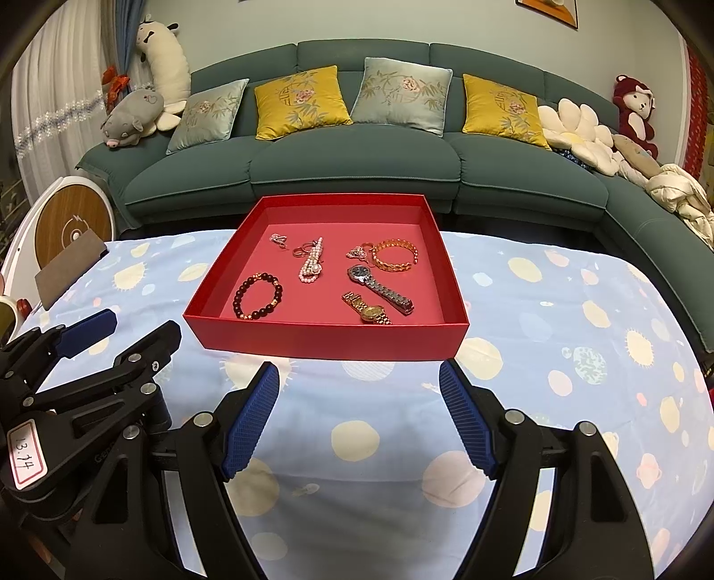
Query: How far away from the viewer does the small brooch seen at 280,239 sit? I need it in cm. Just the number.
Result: 36.8
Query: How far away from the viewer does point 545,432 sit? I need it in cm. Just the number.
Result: 6.6
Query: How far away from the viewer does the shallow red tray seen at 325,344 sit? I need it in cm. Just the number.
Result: 21.3
